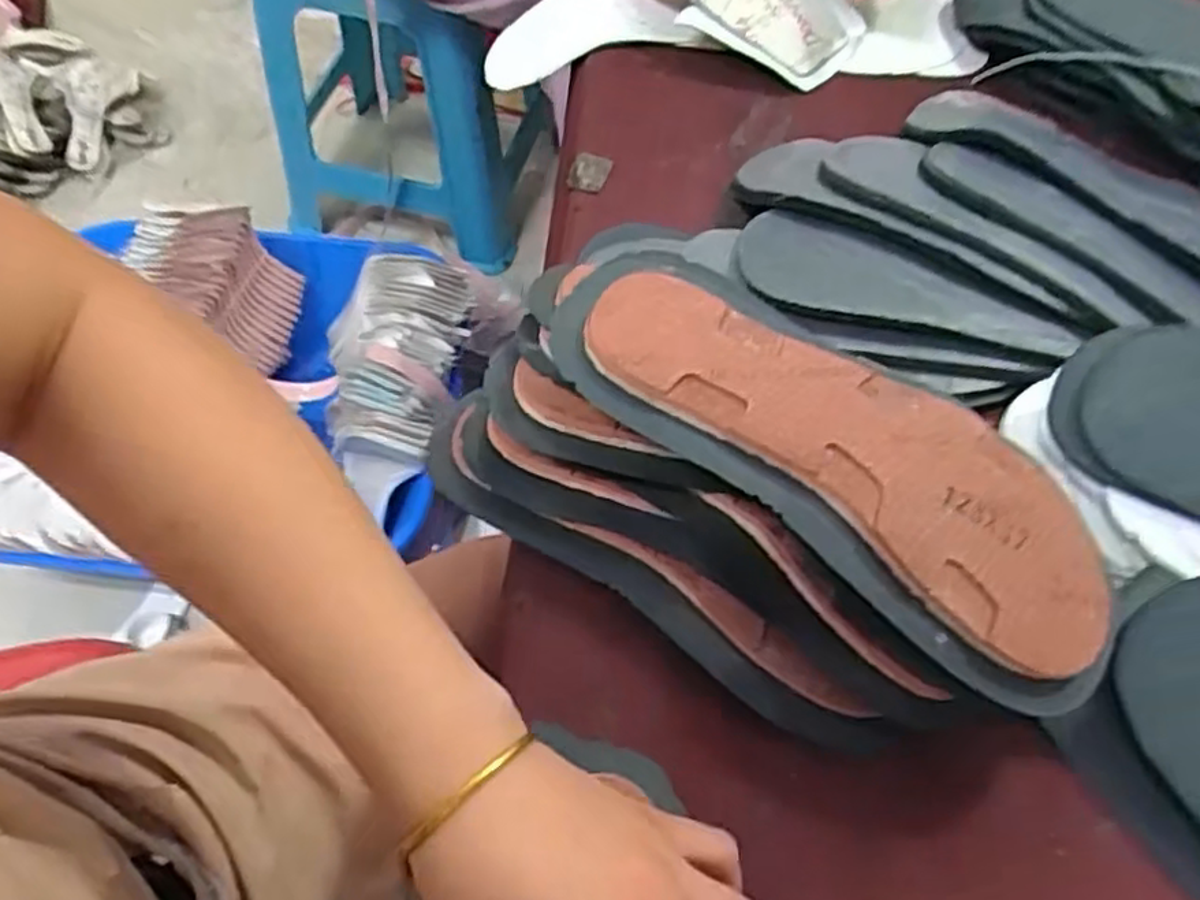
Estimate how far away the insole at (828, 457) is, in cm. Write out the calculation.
Edge pixels: (582, 279), (1100, 676)
Real size ≈ 26.2 cm
Size in pixels = √((1100 - 582)² + (676 - 279)²) = 653 px
Focal length ≈ 870 px
Distance from the camera = focal length × real size / size in pixels = 870 × 26.2 / 653 = 34.9 cm
